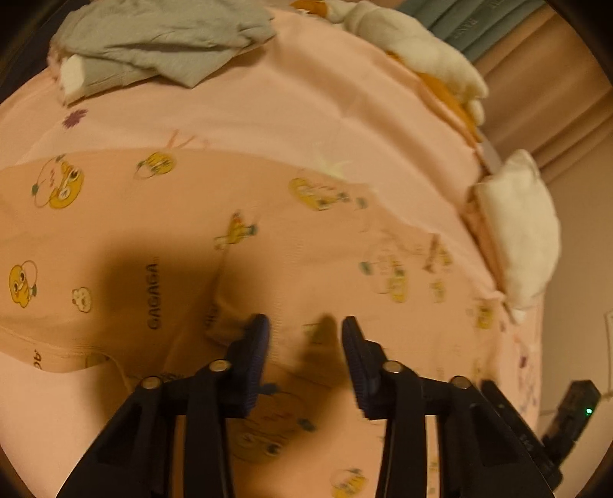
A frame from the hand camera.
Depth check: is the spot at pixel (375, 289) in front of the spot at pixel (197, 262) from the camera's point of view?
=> No
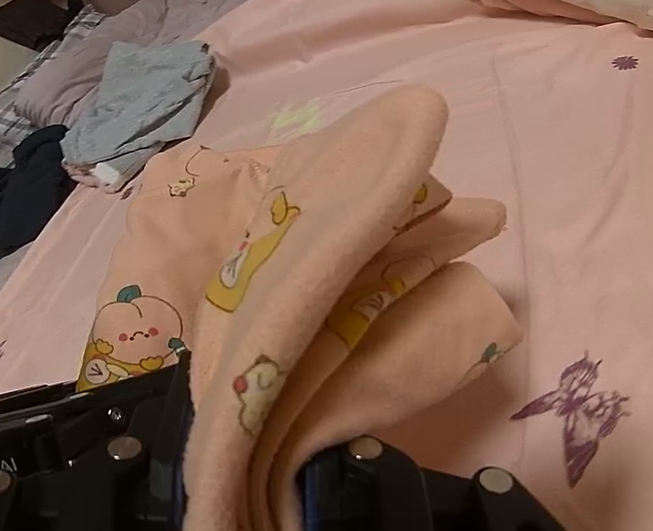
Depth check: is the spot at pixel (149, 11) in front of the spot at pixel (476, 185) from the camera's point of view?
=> No
